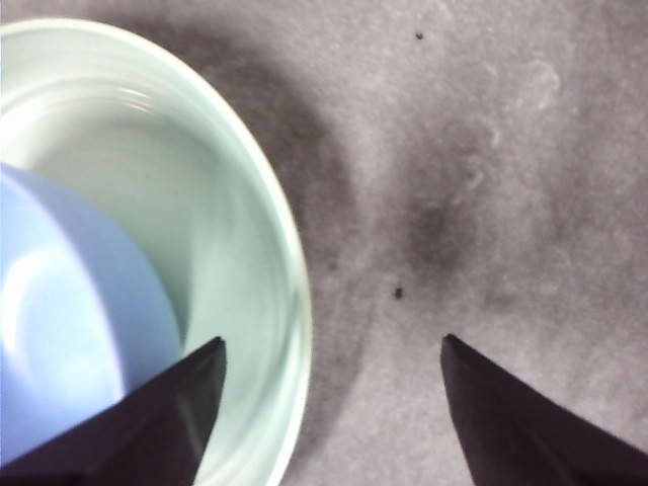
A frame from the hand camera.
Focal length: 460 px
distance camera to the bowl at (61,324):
7 inches
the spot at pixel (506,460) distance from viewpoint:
3 inches
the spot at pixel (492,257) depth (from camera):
6 inches
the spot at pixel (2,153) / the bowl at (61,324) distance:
3 inches
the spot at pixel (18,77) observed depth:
7 inches
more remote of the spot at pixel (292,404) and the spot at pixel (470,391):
the spot at pixel (292,404)
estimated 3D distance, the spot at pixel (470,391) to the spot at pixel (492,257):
2 inches
